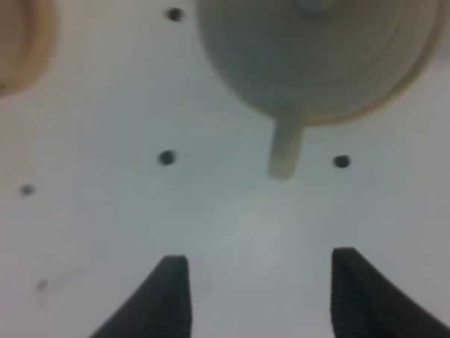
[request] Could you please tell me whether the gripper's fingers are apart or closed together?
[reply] They are apart.
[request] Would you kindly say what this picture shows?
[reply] It shows a blurry close view of a pale surface with dark spots, a rounded greyish object, part of a tan object, and two dark gripper fingers.
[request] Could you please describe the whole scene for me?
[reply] A blurry view looks down on a pale surface with several small dark spots on it. A rounded greyish object with a short tab or spout sticking out is partly in view at the top, and part of a tan, curved object shows in the top left corner. Two dark gripper fingers reach in from the bottom edge.
[request] Current distance from fingertips to the point at (314, 38)?
[reply] About 13.2 cm
